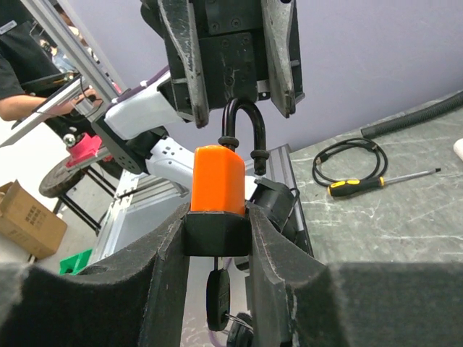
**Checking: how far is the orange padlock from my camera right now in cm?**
approx. 11.8 cm

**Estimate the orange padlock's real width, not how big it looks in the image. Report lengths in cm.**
approx. 2.1 cm

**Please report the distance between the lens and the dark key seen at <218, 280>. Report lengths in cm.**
approx. 12.8 cm

